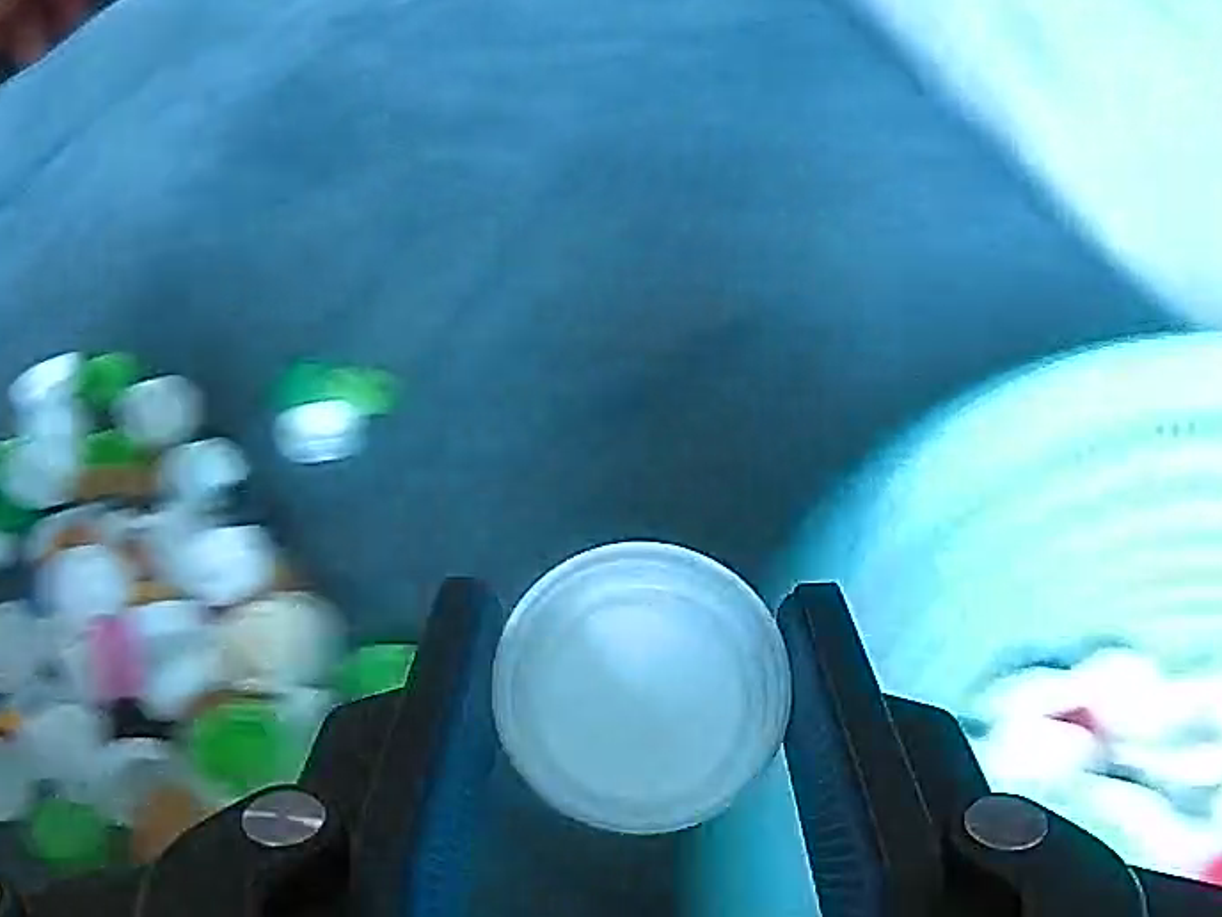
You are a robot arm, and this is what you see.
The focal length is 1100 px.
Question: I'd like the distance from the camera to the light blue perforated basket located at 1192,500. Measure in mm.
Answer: 344 millimetres.

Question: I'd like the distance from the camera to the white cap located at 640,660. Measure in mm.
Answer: 110 millimetres.

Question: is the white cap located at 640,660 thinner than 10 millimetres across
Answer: No.

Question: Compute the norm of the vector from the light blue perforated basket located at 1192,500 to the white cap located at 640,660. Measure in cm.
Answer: 30.7 centimetres.

